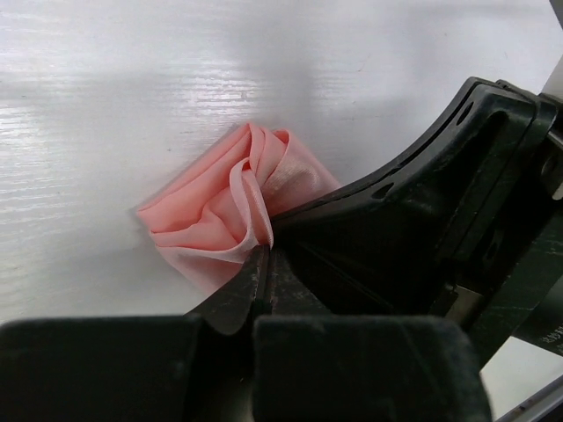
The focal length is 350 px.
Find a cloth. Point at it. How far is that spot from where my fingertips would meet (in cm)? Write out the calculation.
Where the fingertips would meet: pixel (270, 253), depth ≈ 14.9 cm
Cloth: pixel (206, 221), depth ≈ 15.4 cm
Forward = object depth - fingertip depth = 15.4 - 14.9 = 0.5 cm
Right of the fingertips ≈ -2.9 cm
Down from the fingertips ≈ -1.4 cm
Straight-line distance = √(forward² + right² + down²) = √(0.5² + (-2.9)² + (-1.4)²) = 3.3 cm
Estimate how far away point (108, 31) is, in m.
0.128
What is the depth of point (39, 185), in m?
0.129
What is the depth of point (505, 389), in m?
0.351
